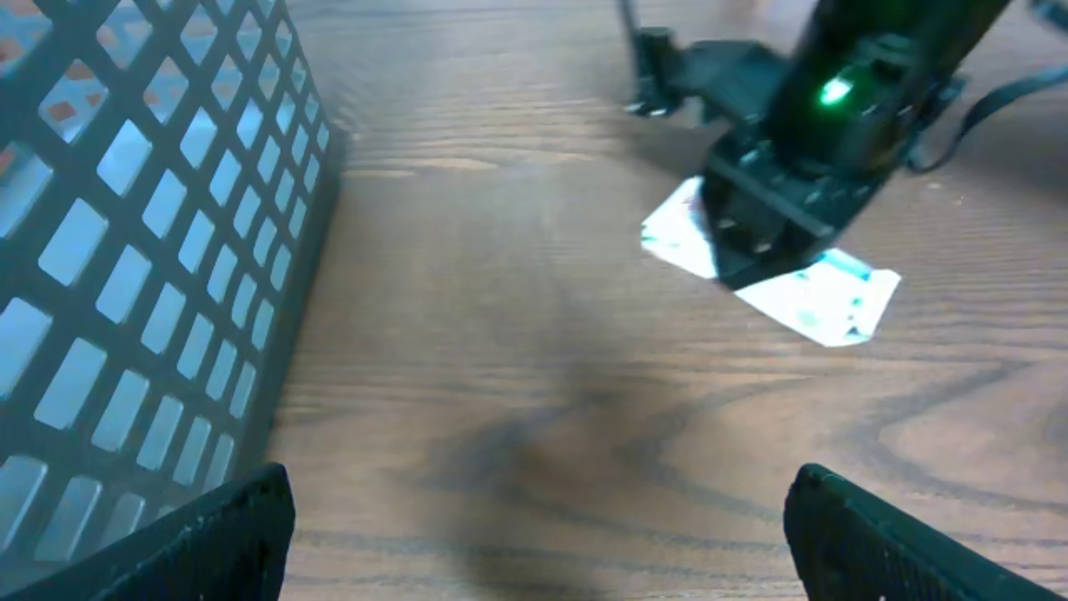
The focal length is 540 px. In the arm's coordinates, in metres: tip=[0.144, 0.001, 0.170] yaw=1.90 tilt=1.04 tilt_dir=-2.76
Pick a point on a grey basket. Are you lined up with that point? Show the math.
Grey basket: pixel (172, 144)
Where the gripper would land, going straight down: (569, 594)
Gap right in the picture ≈ -0.142 m
Gap up in the picture ≈ 0.137 m
Picture right, in the arm's axes = (cos(yaw), sin(yaw)) = (cos(1.90), sin(1.90)) = (-0.323, 0.946)
Picture up, in the arm's axes = (-sin(yaw), cos(yaw)) = (-0.946, -0.323)
Move = gap right × picture right + gap up × picture up = -0.142 × (-0.323, 0.946) + 0.137 × (-0.946, -0.323) = (-0.084, -0.179) m
Target = tip + move = (0.144, 0.001) + (-0.084, -0.179) = (0.060, -0.178) m
Length of the move = √((-0.084)² + (-0.179)²) = 0.198 m
Lined up (within 0.02 m)? 0.198 ≥ 0.02, so no
